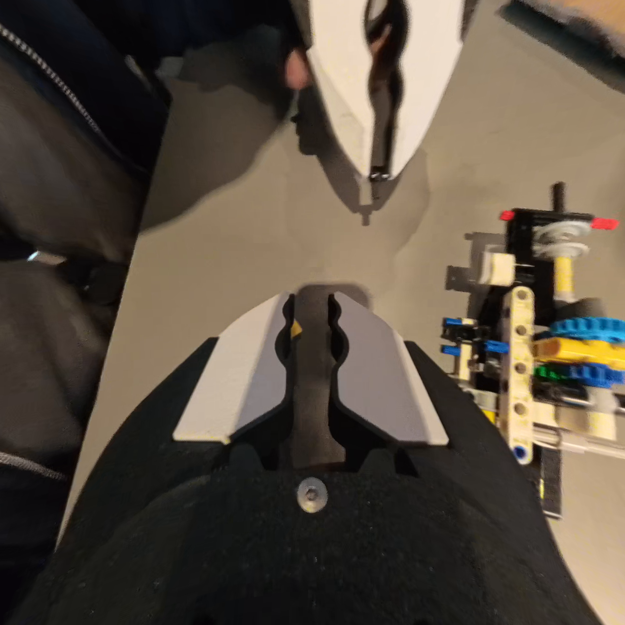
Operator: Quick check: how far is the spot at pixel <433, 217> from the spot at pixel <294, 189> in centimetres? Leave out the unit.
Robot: 9.9
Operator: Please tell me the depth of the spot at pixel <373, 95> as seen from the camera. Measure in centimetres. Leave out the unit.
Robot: 20.2
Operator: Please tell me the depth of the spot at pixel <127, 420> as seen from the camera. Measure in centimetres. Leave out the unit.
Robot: 6.6
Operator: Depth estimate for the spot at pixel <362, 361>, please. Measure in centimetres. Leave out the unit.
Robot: 8.6
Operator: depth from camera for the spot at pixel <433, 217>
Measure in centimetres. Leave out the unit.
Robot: 17.1
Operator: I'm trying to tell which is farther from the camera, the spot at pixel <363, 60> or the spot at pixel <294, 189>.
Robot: spot at pixel <294, 189>
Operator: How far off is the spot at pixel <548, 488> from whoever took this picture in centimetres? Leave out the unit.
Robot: 11.6
